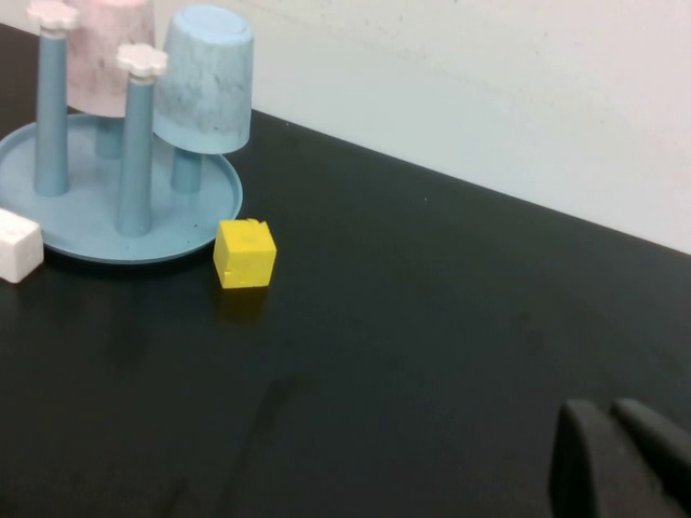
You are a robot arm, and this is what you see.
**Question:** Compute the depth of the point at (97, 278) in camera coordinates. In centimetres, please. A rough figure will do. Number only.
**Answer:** 36

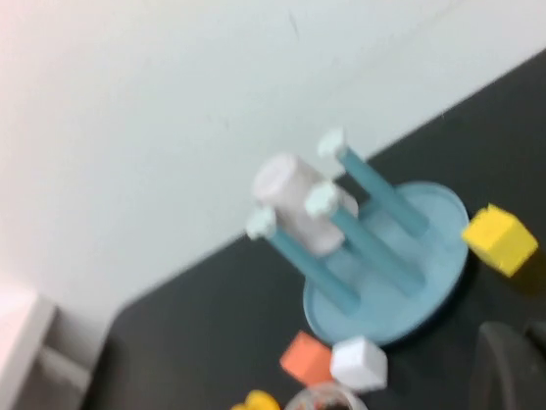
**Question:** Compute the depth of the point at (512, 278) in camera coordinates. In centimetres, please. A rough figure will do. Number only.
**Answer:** 38

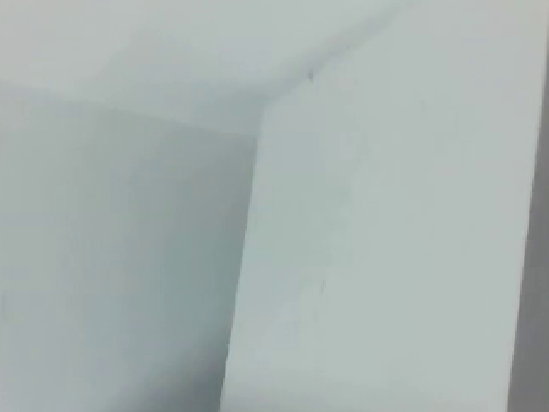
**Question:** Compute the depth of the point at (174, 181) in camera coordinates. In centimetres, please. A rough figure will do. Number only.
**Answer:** 122

